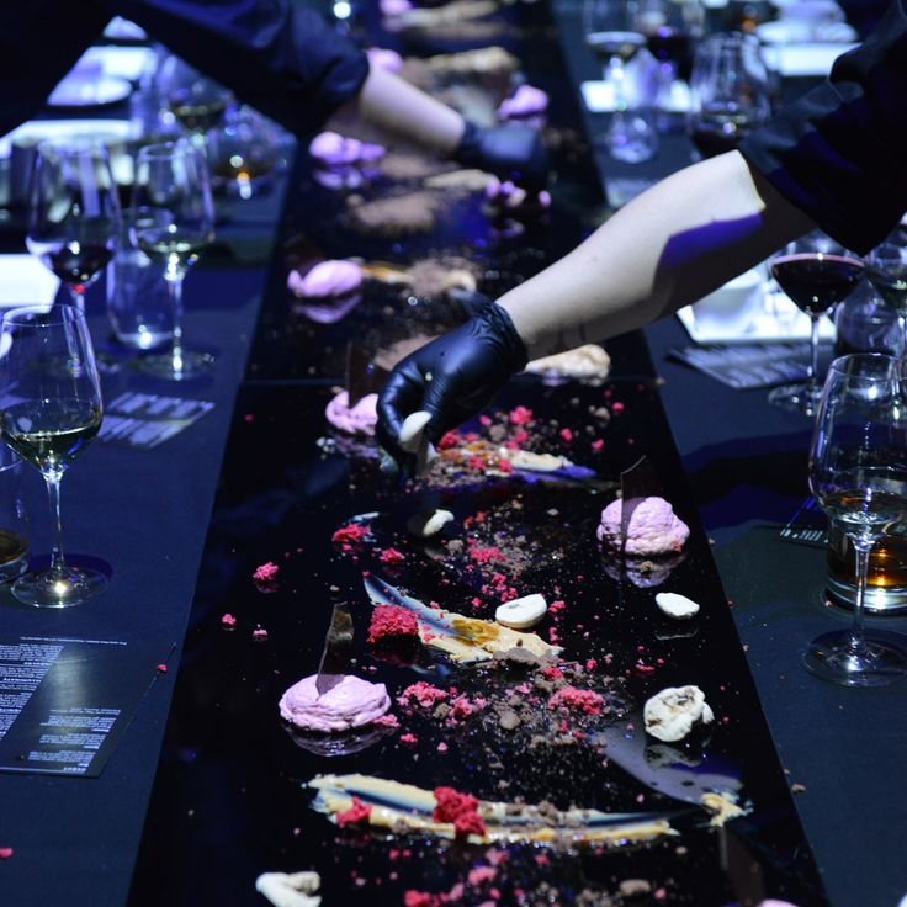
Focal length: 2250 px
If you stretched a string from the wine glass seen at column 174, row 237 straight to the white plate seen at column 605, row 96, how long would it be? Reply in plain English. The distance from the wine glass seen at column 174, row 237 to the white plate seen at column 605, row 96 is 1.11 m.
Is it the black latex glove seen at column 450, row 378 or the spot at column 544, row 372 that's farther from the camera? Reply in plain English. Between the black latex glove seen at column 450, row 378 and the spot at column 544, row 372, the one lying at greater depth is the spot at column 544, row 372.
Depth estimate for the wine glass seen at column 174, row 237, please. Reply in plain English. The wine glass seen at column 174, row 237 has a depth from the camera of 2.11 m.
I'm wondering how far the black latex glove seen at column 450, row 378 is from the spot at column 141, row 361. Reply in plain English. The spot at column 141, row 361 and the black latex glove seen at column 450, row 378 sit about 0.44 m from each other.
